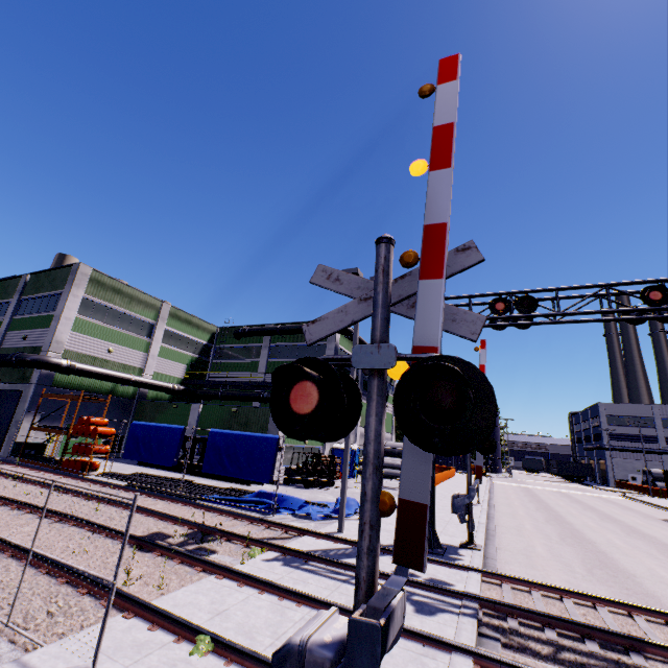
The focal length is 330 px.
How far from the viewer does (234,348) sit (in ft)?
129

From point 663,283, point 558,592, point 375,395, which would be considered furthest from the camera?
point 663,283

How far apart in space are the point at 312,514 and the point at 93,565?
8.40 metres

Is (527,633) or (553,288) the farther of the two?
(553,288)

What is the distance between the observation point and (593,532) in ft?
58.1

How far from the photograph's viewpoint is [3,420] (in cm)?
2531

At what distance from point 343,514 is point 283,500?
4.60 m

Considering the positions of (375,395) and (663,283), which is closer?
(375,395)

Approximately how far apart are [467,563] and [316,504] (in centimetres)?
794

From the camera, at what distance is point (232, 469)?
15094mm

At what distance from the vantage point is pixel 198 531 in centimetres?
1043

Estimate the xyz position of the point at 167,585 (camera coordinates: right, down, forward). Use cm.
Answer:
(-340, 512, 681)

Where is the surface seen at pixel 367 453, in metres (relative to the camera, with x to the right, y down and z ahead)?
(0.29, 1.01, 2.83)

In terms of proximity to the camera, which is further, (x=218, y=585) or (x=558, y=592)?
(x=558, y=592)

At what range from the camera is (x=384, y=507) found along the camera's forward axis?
8.85 ft

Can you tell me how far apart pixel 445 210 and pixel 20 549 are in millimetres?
10758

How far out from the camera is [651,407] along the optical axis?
61625 mm

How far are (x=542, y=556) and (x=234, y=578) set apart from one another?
11447mm

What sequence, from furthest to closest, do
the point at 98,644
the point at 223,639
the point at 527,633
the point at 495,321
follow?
the point at 495,321
the point at 527,633
the point at 223,639
the point at 98,644

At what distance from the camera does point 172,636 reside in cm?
512

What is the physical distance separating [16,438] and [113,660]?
1055 inches

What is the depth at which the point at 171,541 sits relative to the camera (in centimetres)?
965

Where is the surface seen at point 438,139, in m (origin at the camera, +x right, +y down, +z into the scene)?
(1.14, -2.12, 3.64)
